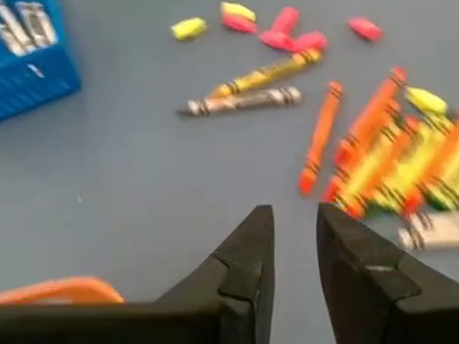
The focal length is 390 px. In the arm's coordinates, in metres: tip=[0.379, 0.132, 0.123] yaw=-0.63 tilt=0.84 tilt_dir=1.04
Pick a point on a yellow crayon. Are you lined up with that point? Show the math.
Yellow crayon: at (268, 74)
Where the gripper would land if lowered vertically: (307, 292)
Gap right in the image ≈ -0.022 m
Gap up in the image ≈ 0.154 m
Image right, in the arm's axes = (cos(yaw), sin(yaw)) = (cos(-0.63), sin(-0.63)) = (0.808, -0.589)
Image up, in the arm's axes = (-sin(yaw), cos(yaw)) = (0.589, 0.808)
Move = gap right × image right + gap up × image up = -0.022 × (0.808, -0.589) + 0.154 × (0.589, 0.808) = (0.073, 0.137) m
Goal = tip + move = (0.379, 0.132) + (0.073, 0.137) = (0.452, 0.269) m
Distance to move = √(0.073² + 0.137²) = 0.155 m
Lined up (within 0.02 m)? 0.155 ≥ 0.02, so no
